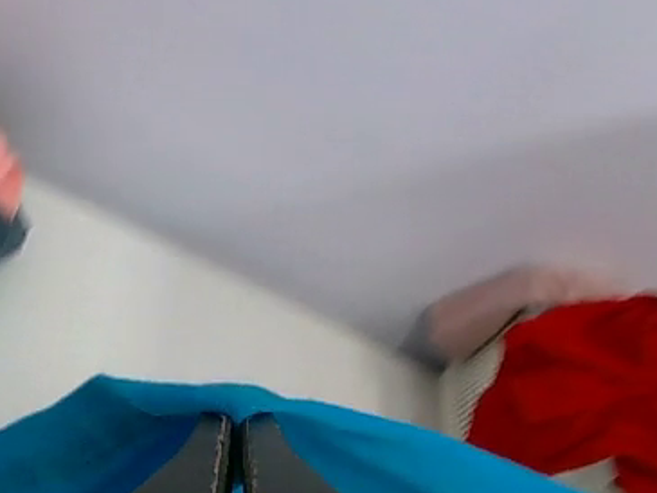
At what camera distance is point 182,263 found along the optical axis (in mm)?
837

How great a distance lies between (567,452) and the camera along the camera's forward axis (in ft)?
2.327

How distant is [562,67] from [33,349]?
0.578m

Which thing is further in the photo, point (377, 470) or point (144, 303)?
point (144, 303)

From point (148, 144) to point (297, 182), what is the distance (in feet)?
0.558

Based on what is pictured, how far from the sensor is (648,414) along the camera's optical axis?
741mm

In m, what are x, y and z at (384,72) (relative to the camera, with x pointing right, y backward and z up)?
(0.052, -0.723, 0.169)

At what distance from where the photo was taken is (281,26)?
687 mm

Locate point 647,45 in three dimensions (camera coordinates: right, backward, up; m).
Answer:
(0.297, -0.721, 0.186)

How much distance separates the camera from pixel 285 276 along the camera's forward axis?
89.3 cm

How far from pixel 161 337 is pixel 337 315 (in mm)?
280

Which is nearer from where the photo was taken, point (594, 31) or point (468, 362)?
point (594, 31)

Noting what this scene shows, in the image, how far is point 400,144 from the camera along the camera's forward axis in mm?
779

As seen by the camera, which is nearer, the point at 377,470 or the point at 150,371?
the point at 377,470

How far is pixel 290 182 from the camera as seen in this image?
0.803 meters

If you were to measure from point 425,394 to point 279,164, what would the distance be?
38.3 centimetres

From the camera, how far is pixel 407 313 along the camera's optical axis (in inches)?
37.22

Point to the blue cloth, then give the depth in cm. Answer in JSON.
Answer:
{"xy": [434, 466], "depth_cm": 16.8}
